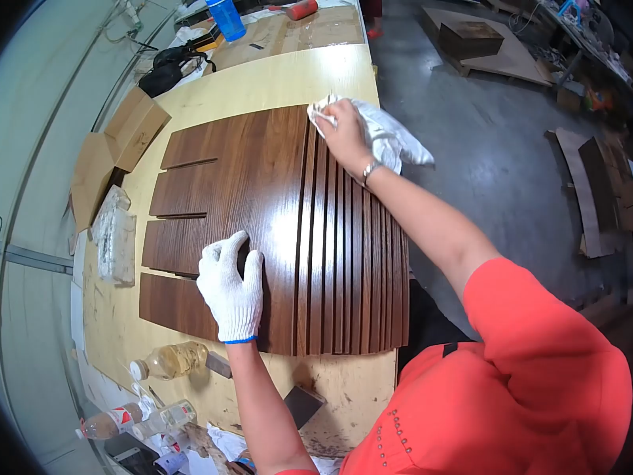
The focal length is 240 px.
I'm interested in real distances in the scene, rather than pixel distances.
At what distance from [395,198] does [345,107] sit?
0.585 feet

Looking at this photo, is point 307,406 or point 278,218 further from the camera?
point 307,406

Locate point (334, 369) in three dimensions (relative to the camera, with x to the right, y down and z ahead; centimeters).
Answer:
(3.4, 26.8, 43.9)

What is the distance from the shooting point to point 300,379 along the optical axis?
448mm

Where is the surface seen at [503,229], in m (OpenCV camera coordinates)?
(1.147, -0.041, 1.180)

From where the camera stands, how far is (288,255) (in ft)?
1.14

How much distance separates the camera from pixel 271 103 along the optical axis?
612mm

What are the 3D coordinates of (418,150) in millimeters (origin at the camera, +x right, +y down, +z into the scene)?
(238, -204, 512)

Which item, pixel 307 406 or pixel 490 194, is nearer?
pixel 307 406

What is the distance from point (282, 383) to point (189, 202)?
0.41 m

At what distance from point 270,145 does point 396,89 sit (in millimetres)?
1603

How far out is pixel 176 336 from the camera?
0.53 m

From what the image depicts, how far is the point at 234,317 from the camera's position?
0.943 ft

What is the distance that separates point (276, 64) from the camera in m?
0.65

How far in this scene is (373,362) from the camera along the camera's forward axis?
1.407 feet

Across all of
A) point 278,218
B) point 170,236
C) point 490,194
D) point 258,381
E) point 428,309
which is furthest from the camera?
point 490,194

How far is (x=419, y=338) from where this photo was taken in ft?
2.00

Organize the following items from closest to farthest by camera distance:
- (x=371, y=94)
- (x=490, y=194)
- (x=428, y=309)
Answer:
(x=371, y=94), (x=428, y=309), (x=490, y=194)

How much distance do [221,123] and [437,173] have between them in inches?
51.38

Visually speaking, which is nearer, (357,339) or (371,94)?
(357,339)

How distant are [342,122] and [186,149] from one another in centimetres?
32.5

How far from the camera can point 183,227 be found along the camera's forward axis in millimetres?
396

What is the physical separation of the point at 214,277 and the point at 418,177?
1.34 metres
